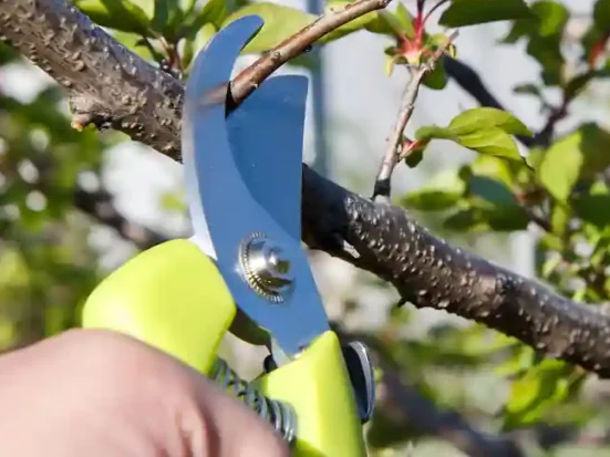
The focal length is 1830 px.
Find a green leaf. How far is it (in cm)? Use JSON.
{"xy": [481, 132], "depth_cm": 43.5}
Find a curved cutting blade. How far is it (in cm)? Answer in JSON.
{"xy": [249, 186], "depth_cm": 38.7}
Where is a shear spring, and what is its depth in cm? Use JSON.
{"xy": [257, 401], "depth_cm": 36.6}
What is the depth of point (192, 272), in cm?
36.2
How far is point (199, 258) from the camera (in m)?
0.367
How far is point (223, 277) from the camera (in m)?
0.371
